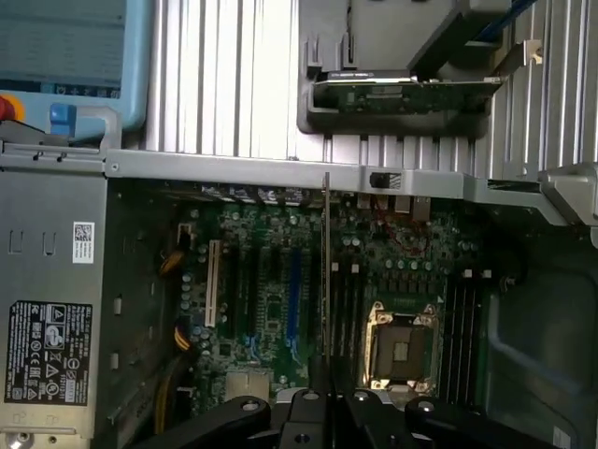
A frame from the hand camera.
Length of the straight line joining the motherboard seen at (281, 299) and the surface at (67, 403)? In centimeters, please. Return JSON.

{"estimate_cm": 20.2}

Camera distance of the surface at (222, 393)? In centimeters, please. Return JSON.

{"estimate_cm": 37.7}

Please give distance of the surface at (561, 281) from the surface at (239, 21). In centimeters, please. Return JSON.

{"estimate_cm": 39.1}

